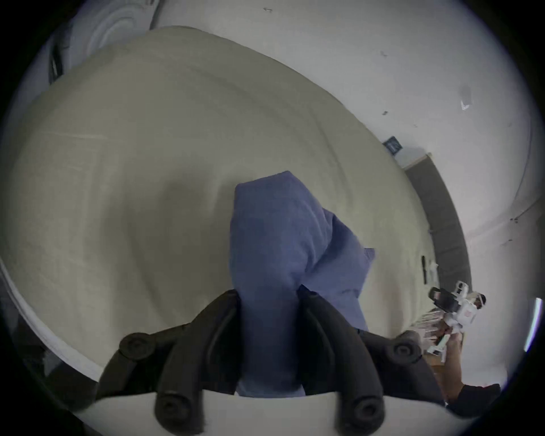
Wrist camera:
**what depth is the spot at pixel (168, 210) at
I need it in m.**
It's 0.143 m away.

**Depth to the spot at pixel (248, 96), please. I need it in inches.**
Approximately 10.8 in.

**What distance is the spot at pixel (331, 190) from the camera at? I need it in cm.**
I'd estimate 29.3 cm.

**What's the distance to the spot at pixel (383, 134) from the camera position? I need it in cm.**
Depth: 95.1 cm.

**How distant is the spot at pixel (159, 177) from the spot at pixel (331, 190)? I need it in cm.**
approx 27.8 cm

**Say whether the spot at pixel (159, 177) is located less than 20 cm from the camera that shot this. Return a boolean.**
true

